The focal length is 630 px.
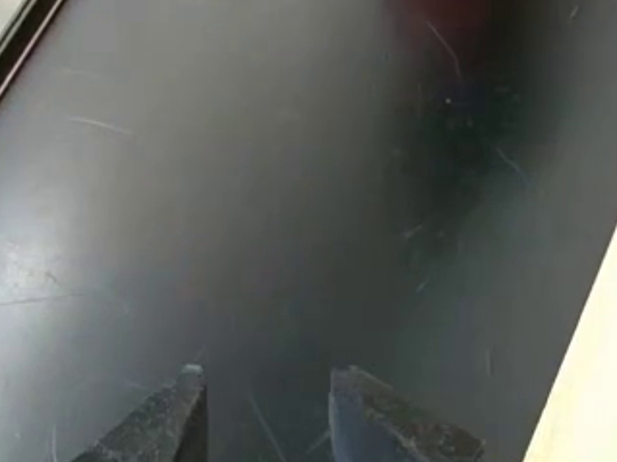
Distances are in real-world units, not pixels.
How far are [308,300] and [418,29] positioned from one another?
19.9 cm

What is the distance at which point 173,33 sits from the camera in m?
0.520

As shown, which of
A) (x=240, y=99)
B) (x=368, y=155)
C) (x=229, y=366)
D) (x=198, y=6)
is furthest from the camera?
(x=198, y=6)

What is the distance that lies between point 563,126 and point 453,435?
0.325 meters

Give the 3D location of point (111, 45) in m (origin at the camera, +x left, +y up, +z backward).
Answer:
(0.173, 0.162, -0.542)

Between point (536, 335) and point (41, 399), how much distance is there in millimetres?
297

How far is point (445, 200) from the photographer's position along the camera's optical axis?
36.9 centimetres

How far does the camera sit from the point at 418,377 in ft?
1.059

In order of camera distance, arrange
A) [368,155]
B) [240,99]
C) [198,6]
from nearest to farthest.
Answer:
[368,155]
[240,99]
[198,6]

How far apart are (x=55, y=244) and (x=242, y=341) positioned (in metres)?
0.182

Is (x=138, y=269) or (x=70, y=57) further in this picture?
(x=70, y=57)

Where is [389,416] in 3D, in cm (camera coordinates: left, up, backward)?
(-1.1, -2.5, -8.4)

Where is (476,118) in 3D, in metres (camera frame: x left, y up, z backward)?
(-0.095, 0.064, -0.388)

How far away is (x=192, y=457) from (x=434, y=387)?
258 mm

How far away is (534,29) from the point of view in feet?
1.335

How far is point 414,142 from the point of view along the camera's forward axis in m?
0.393

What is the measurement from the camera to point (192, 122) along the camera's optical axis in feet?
1.514

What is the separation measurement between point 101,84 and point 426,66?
26.7 cm

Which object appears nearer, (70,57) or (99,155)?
(99,155)

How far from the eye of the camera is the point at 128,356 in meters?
0.380

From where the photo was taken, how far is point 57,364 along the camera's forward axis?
393 millimetres

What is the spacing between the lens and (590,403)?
25.7 cm

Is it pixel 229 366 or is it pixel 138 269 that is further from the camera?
pixel 138 269
